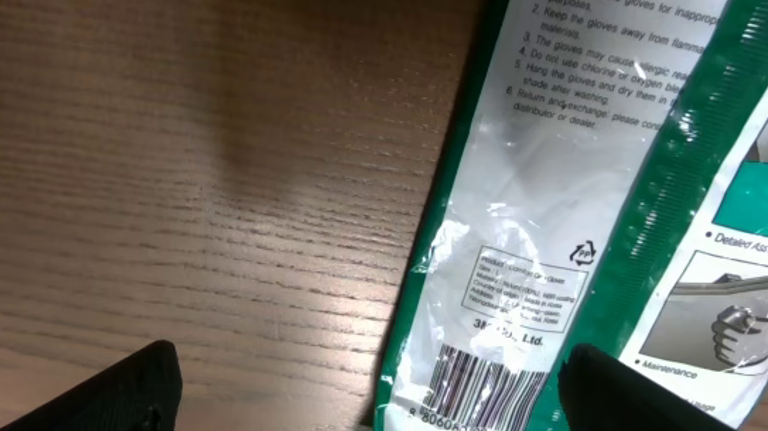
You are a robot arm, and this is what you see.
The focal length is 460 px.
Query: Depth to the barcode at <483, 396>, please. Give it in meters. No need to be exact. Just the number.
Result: 0.15
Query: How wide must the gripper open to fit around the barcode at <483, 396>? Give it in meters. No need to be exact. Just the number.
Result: 0.03
